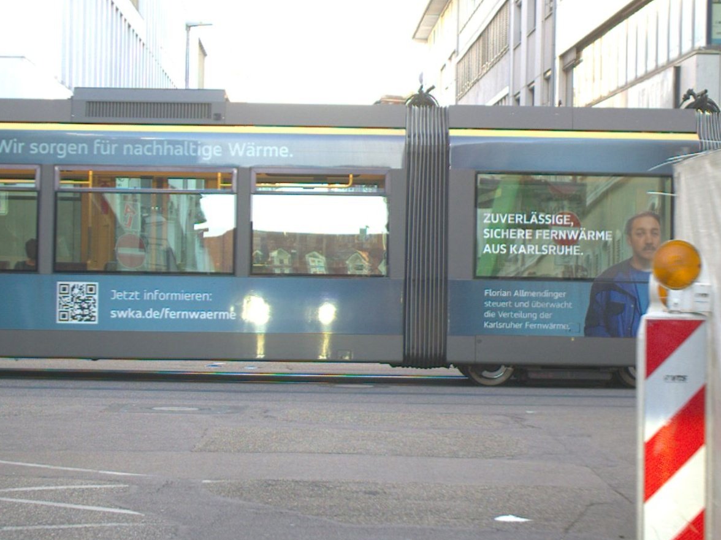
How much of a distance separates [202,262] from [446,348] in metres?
3.00

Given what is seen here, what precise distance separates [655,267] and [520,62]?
48707 millimetres

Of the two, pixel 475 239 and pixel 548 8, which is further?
pixel 548 8

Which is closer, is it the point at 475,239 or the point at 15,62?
the point at 475,239

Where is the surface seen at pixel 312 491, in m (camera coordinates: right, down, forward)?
(-0.31, 1.44, 13.72)

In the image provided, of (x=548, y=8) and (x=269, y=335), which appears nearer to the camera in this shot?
(x=269, y=335)

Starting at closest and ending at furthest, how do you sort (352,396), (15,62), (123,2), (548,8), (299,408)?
(299,408) → (352,396) → (15,62) → (123,2) → (548,8)

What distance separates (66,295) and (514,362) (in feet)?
17.3

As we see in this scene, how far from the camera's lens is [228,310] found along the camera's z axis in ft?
80.2

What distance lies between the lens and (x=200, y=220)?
27064 millimetres

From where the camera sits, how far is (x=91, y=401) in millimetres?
21986

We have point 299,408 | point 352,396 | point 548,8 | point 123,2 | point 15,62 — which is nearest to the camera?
point 299,408

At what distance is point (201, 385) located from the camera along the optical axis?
2514 centimetres

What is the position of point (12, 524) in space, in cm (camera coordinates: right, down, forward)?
(-194, 141, 1170)

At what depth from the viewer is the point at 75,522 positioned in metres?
12.0

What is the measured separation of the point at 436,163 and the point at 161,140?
324 centimetres

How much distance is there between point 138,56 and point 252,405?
32148 millimetres

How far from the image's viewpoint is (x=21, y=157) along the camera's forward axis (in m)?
24.5

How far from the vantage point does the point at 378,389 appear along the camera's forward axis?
24.6 meters

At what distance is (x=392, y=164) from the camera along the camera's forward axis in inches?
966

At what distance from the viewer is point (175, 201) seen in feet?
80.1

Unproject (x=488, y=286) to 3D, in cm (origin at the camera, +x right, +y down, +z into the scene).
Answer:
(149, 19, 2451)

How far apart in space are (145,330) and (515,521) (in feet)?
40.6
